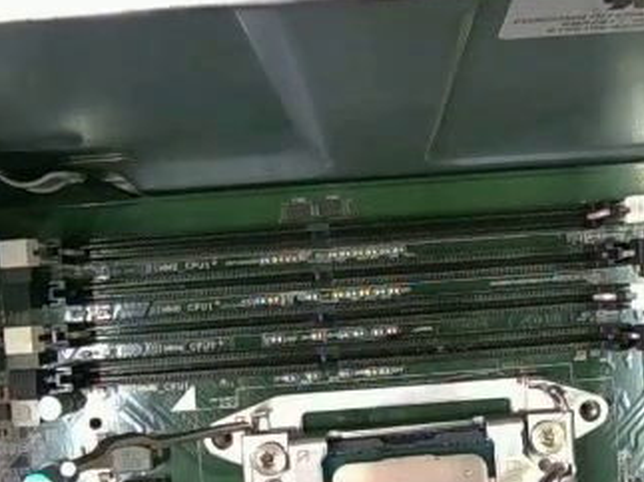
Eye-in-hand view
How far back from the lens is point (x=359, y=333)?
About 20.1 cm from the camera.
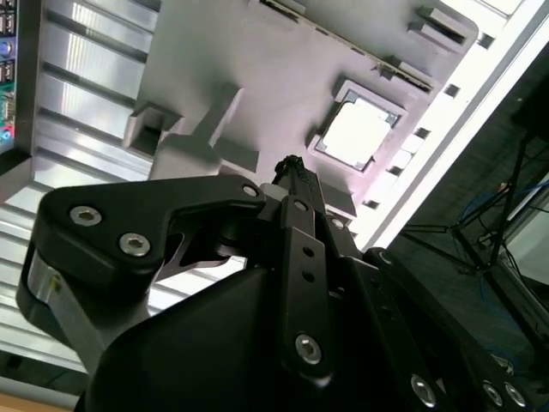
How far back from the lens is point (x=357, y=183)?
About 31.2 cm from the camera.
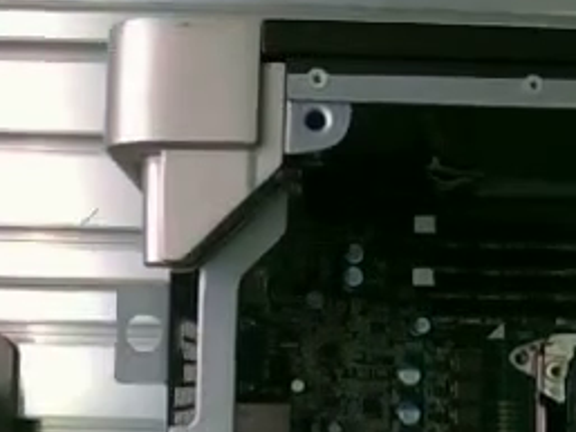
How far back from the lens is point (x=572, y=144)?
About 25.9 cm from the camera.
